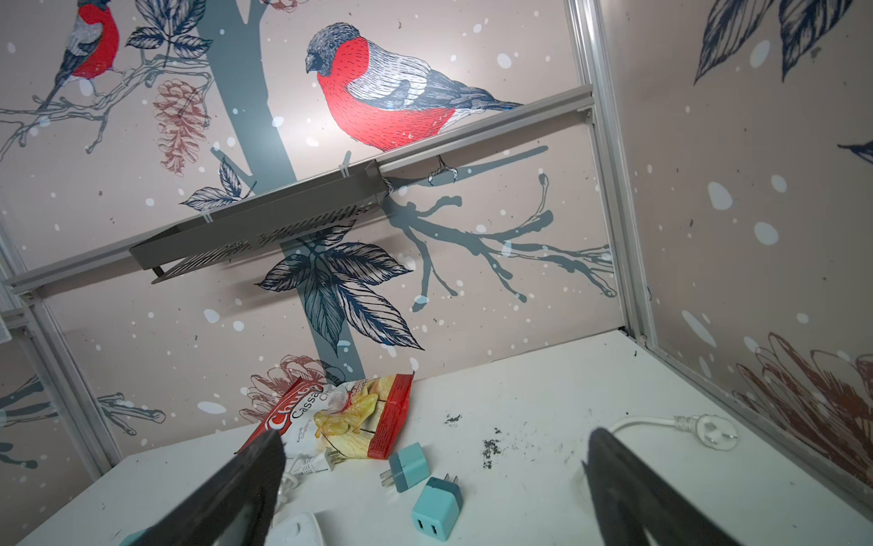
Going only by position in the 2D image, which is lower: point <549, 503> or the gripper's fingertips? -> point <549, 503>
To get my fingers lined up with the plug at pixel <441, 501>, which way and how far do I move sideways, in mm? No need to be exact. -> 9 right
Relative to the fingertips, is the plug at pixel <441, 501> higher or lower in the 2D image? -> lower
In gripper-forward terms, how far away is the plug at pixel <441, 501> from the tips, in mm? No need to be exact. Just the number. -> 127
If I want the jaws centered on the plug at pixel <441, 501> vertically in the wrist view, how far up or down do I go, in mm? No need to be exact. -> 272 down
